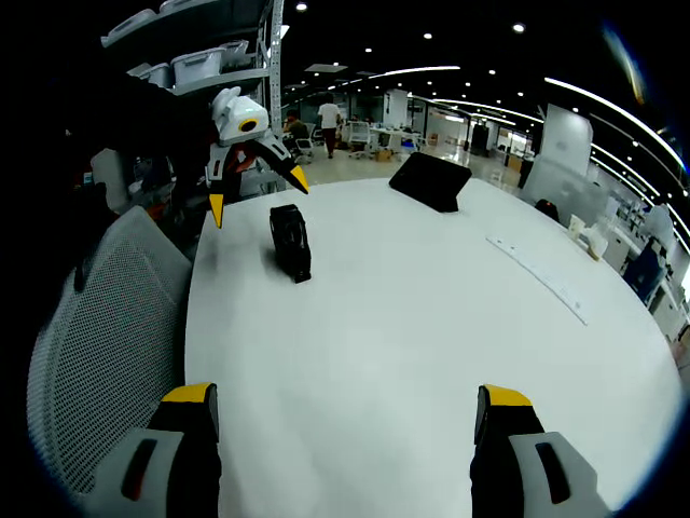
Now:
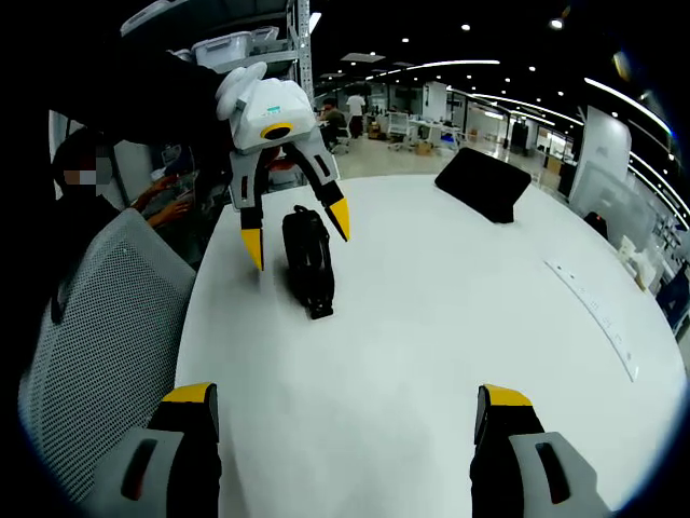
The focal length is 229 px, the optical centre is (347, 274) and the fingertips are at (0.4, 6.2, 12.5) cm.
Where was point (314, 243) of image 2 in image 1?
[296, 225]
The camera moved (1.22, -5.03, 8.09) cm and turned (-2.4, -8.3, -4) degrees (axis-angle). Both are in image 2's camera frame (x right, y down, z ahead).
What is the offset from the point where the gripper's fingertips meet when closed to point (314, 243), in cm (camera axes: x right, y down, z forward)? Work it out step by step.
In image 1: (296, 225)
Lens distortion: small
With the camera's turn undone = (296, 225) rotated by (2.4, 8.3, 4) degrees = (333, 214)
Disparity in y = 214 - 243 = -29 px
Pixels from centre = 214 - 274 = -60 px
Depth = (focal length · move down - pixels from centre · move ahead) / disparity = (229 · (-5.03) - (-60) · 8.09) / (-29) = (-1151.87 - (-485.4)) / (-29) = -666.47 / (-29) = 23.0 cm
Right of the camera = (x - centre x) · depth / focal length = (314 - 347) · 23.0 / 229 = -3.3 cm
Down from the camera = (y - centre y) · depth / focal length = (243 - 274) · 23.0 / 229 = -3.1 cm
Offset = (right, down, depth) - fingertips = (-3.3, -3.1, 23.0) - (0.4, 6.2, 12.5) = (-3.7, -9.3, 10.5) cm
Between the fingers? no
